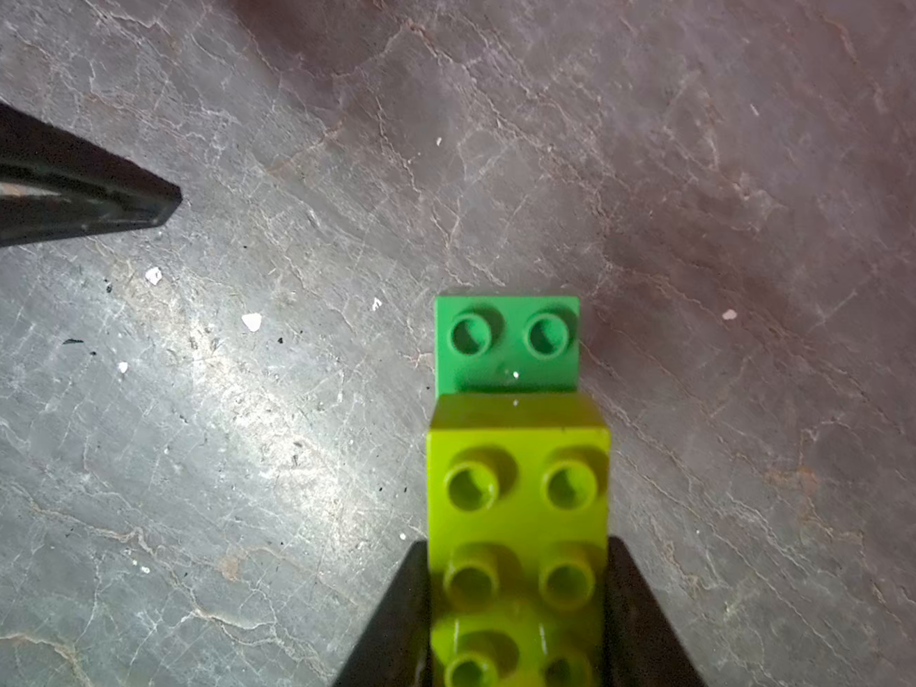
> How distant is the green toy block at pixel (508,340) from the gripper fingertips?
About 4.4 cm
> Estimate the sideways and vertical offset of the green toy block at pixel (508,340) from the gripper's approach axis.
Left 0.1 cm; up 3.8 cm
